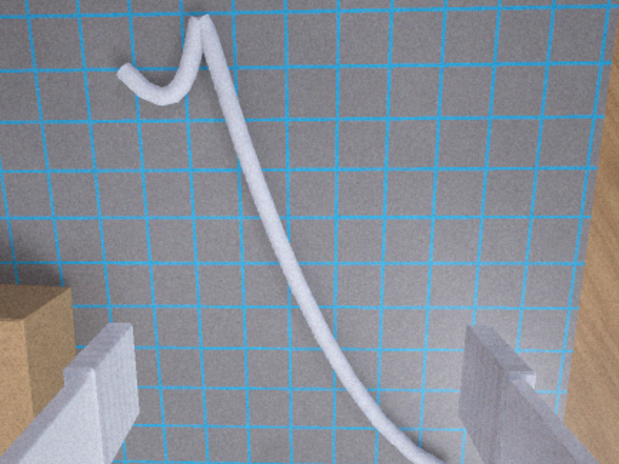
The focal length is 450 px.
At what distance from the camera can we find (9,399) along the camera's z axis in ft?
0.53

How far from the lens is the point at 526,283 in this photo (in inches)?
7.26

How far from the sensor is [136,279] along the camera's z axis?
0.18 metres

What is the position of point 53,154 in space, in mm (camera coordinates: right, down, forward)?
(-101, -31, 172)

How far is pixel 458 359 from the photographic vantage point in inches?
7.58

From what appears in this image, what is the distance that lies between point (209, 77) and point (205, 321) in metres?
0.10

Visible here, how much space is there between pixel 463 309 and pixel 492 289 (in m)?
0.01

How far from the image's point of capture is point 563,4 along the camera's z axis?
16.0cm

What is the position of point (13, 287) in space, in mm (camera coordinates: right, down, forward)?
(-122, 23, 181)

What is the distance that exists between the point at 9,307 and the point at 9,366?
0.02 m

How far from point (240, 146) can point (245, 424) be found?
4.87 inches

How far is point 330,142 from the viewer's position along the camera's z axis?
17.1 cm

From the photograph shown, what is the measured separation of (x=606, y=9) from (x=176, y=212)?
0.17 metres

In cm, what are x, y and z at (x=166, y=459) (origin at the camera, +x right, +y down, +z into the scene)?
(-6.6, 10.4, 20.5)

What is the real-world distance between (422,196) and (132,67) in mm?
120

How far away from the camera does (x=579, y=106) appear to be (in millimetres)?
168

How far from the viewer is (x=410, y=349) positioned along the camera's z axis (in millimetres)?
192

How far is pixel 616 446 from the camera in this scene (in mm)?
202
